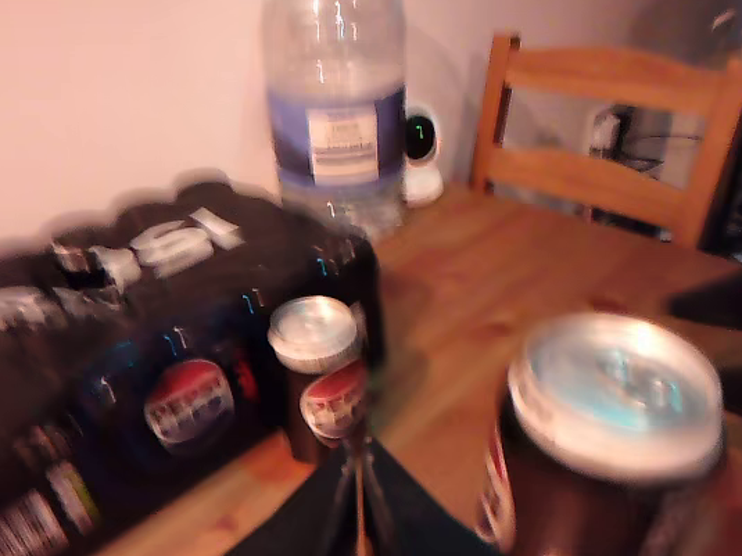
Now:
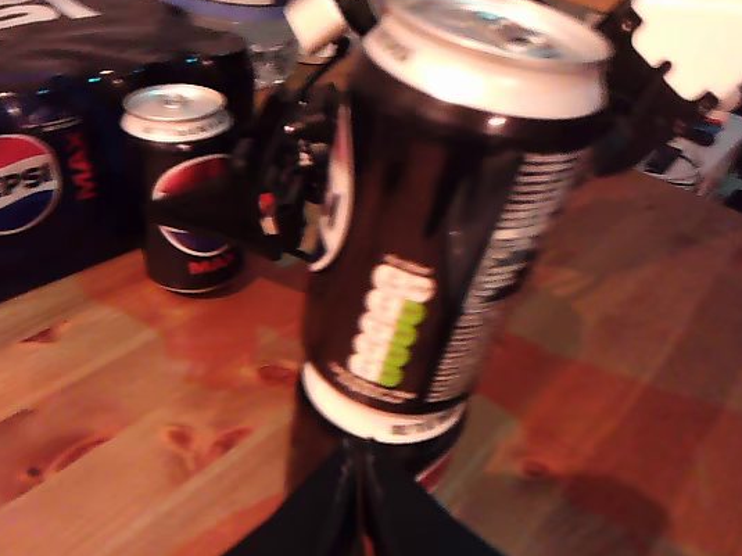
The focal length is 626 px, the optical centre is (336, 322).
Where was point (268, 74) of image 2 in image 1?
[375, 226]
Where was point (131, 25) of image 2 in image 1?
[266, 236]
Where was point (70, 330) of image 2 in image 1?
[245, 514]
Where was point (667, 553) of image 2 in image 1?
out of view
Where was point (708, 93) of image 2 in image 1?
out of view
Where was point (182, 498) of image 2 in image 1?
out of view
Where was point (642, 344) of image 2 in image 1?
out of view
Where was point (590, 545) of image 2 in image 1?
out of view
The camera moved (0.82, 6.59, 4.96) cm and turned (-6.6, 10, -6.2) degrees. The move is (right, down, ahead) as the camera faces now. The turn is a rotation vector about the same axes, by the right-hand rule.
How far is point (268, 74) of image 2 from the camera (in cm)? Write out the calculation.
Match in image 1: (375, 226)
Lens distortion: small
Without the rotation = (375, 226) rotated by (6.6, -10, 6.2) degrees = (280, 149)
Disparity in y = 149 - 74 = 75 px
Pixels from centre = 149 - 322 = -173 px
Depth = (focal length * move down - pixels from centre * move ahead) / disparity = (626 * 6.59 - (-173) * 4.96) / 75 = (4125.34 - (-858.08)) / 75 = 4983.42 / 75 = 66.4 cm
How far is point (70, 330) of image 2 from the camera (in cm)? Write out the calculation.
Match in image 1: (245, 514)
Lens distortion: small
Without the rotation = (245, 514) rotated by (6.6, -10, 6.2) degrees = (117, 427)
Disparity in y = 427 - 330 = 97 px
Pixels from centre = 427 - 322 = 105 px
Depth = (focal length * move down - pixels from centre * move ahead) / disparity = (626 * 6.59 - 105 * 4.96) / 97 = (4125.34 - 520.8) / 97 = 3604.54 / 97 = 37.2 cm
